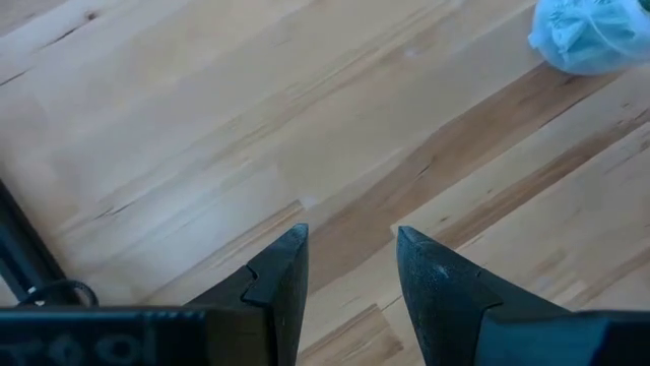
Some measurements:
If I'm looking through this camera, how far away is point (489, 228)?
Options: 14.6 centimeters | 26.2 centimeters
26.2 centimeters
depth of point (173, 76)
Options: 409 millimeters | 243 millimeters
243 millimeters
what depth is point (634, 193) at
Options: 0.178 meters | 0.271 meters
0.271 meters
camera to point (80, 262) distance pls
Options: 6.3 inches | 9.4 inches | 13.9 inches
9.4 inches
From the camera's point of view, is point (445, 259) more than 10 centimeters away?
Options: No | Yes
No
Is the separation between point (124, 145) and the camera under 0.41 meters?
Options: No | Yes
Yes
